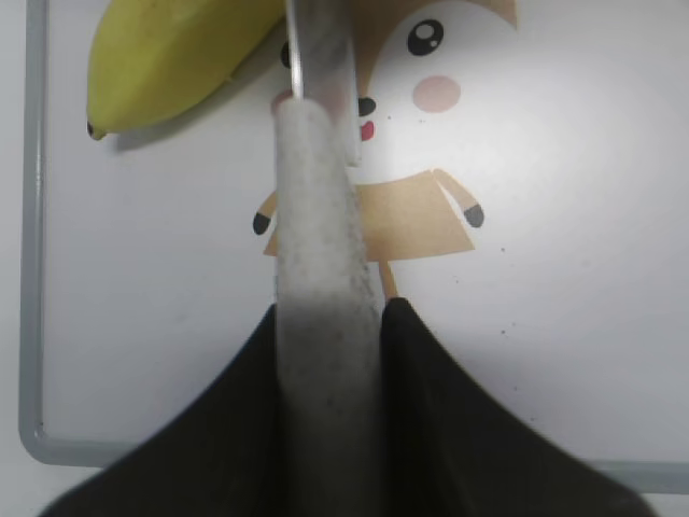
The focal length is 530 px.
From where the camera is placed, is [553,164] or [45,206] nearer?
[553,164]

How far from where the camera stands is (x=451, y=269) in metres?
0.15

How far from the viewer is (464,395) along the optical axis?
0.269ft

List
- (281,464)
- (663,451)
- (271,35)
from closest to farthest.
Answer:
1. (281,464)
2. (663,451)
3. (271,35)

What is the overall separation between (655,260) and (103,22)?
0.16m

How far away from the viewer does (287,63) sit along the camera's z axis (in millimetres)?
160

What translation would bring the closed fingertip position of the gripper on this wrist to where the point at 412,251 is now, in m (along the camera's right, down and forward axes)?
(0.020, -0.022, 0.030)

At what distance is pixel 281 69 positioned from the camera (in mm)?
161

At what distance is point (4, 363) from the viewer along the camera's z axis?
18.4 cm

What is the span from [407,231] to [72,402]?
0.12m

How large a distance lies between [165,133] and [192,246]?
0.04m

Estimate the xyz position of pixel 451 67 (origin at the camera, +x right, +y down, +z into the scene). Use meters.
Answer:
(0.030, -0.049, 0.151)

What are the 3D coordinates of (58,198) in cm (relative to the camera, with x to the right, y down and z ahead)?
(-9.5, -1.3, 17.6)

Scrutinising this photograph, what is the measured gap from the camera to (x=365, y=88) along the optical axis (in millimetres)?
155

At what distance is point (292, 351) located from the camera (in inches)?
3.65

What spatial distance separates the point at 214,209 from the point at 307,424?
0.305 feet

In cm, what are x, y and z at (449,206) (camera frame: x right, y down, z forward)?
(2.9, -0.9, 15.0)

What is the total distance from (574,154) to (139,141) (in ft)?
0.43

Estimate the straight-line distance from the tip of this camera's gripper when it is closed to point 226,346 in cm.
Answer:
5.5

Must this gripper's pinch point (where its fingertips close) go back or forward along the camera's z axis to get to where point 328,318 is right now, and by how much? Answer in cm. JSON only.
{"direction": "back", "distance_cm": 2.8}

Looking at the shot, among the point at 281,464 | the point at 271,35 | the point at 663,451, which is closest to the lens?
the point at 281,464

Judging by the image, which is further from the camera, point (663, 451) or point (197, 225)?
point (197, 225)

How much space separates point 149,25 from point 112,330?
0.09 meters

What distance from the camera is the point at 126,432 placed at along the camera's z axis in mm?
169

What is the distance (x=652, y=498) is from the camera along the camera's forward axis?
13.9cm

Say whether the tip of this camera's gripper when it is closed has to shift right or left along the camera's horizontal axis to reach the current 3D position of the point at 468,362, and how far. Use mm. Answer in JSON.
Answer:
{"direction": "right", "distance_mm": 35}

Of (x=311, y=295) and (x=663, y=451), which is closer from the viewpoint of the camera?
(x=311, y=295)
